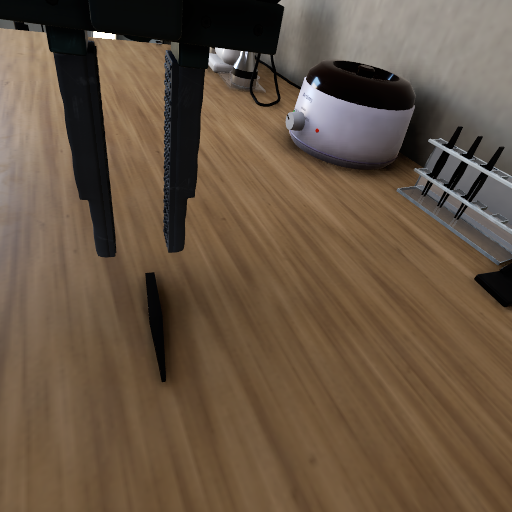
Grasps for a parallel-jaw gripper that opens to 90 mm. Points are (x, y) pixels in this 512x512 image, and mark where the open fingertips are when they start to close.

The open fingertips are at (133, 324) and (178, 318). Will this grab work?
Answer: Yes

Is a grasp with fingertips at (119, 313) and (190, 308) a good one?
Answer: Yes

